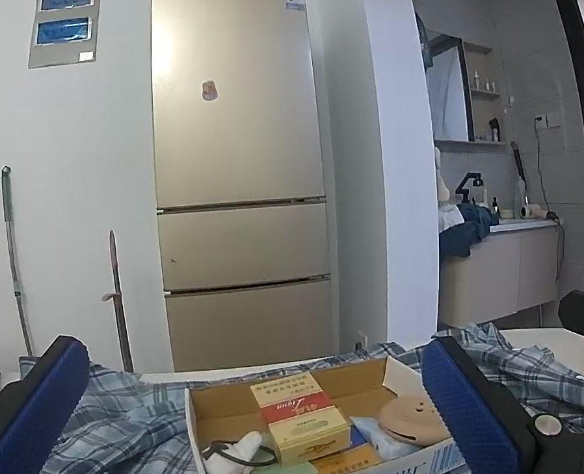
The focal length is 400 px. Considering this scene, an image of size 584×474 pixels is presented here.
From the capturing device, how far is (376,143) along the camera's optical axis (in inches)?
56.25

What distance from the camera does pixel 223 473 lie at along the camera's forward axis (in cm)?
24.6

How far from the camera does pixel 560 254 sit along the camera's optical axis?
168.6cm

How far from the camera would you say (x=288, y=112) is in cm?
121.6

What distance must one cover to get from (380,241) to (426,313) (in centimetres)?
34.5

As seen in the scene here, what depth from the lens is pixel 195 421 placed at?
372 mm

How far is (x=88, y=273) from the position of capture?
1.529 m

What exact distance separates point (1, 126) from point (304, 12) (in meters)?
1.364

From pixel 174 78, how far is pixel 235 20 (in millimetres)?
285

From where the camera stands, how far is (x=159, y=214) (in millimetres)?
1125

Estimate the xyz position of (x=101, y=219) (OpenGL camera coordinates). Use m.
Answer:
(-0.793, 0.068, -1.533)

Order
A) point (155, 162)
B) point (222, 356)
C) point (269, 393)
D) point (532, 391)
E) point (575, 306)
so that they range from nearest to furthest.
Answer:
point (575, 306) → point (269, 393) → point (532, 391) → point (155, 162) → point (222, 356)

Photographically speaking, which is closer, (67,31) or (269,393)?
(269,393)

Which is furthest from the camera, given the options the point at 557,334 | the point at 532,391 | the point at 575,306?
the point at 557,334

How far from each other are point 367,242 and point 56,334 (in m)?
1.385

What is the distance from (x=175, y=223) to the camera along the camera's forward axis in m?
1.138

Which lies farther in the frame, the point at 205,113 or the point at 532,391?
the point at 205,113

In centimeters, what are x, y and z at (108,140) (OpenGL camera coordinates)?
(-76.8, 40.5, -151.9)

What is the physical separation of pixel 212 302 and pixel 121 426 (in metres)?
0.835

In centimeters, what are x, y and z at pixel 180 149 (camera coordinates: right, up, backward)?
(-32.7, 25.8, -112.7)

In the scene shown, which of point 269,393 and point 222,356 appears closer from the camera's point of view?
point 269,393

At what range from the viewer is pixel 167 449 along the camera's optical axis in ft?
1.083

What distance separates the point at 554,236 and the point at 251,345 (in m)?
1.510
